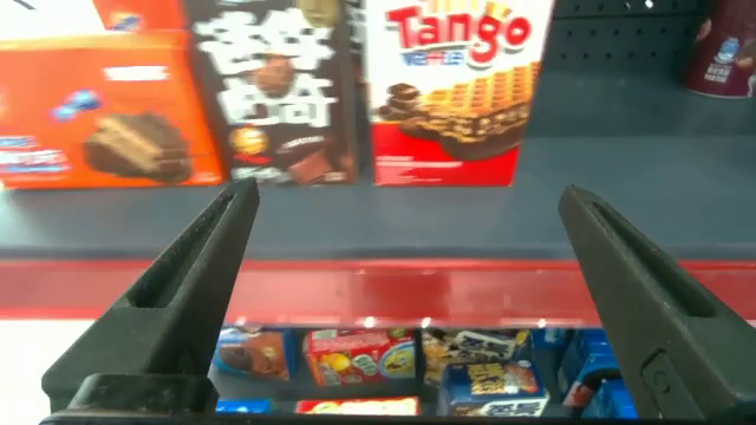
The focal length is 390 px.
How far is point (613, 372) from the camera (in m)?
0.492
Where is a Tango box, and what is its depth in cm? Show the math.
Location: (455, 87)
Opposite edges: (369, 93), (534, 93)
Size in pixels = 534 - 369 = 165 px
True size ≈ 9.8 cm
Depth = focal length * true size / size in pixels = 390 * 9.8 / 165 = 23.2 cm
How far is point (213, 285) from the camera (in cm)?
9.2
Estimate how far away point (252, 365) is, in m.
0.567
